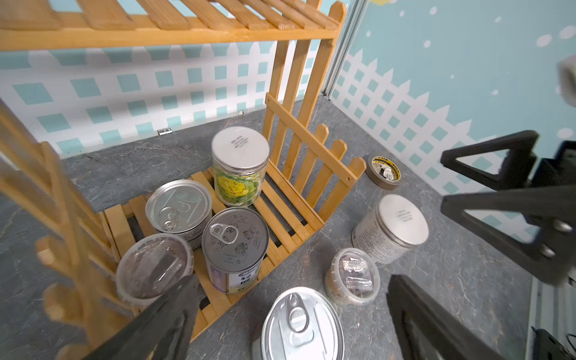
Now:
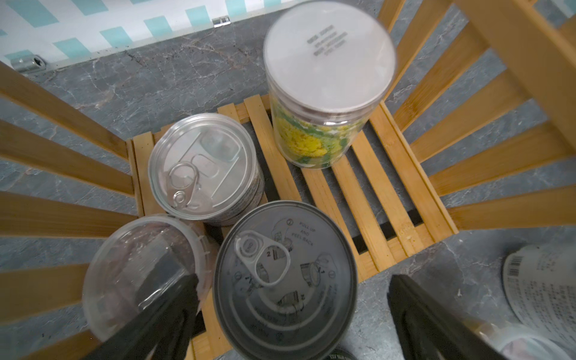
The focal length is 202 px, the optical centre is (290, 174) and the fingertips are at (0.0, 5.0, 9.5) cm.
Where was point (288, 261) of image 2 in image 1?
[237, 232]
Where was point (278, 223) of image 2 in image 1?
[229, 218]
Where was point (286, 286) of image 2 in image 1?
[237, 242]
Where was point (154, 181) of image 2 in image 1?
[152, 218]
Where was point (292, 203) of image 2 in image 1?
[234, 208]
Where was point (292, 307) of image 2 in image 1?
[242, 249]
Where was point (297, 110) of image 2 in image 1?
[230, 169]
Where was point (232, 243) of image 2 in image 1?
[208, 231]
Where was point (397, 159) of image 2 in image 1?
[289, 195]
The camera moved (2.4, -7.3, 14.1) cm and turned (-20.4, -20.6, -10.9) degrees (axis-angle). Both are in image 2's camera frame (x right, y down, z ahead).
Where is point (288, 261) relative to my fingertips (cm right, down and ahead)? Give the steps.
In image 1: (237, 232)
Lens distortion: small
Corrected for the turn = (237, 232) rotated by (20.4, 20.6, 10.9) degrees = (309, 154)
Parallax in y = 154 - 261 = -107 px
Pixels from centre = 154 - 174 = -20 px
Depth = (focal length * move down - pixels from centre * move ahead) / parallax = (202 * (-7.3) - (-20) * 14.1) / (-107) = (-1474.6 - (-282)) / (-107) = -1192.6 / (-107) = 11.1 cm
Right of the camera ~ -0.1 cm
Down from the camera ~ 4.5 cm
From the fingertips = (right, down, depth) - fingertips = (-0.1, 4.5, 11.1) - (0.0, 5.0, 9.5) = (-0.1, -0.5, 1.6) cm
Between the fingers? no
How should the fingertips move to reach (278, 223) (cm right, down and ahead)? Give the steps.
In image 1: (229, 218)
Lens distortion: small
Corrected for the turn = (229, 218) rotated by (20.4, 20.6, 10.9) degrees = (304, 140)
Parallax in y = 140 - 223 = -83 px
Pixels from centre = 140 - 174 = -34 px
Depth = (focal length * move down - pixels from centre * move ahead) / parallax = (202 * (-7.3) - (-34) * 14.1) / (-83) = (-1474.6 - (-479.4)) / (-83) = -995.2 / (-83) = 12.0 cm
Right of the camera ~ -0.7 cm
Down from the camera ~ 2.7 cm
From the fingertips = (right, down, depth) - fingertips = (-0.7, 2.7, 12.0) - (0.0, 5.0, 9.5) = (-0.7, -2.3, 2.5) cm
Between the fingers? no
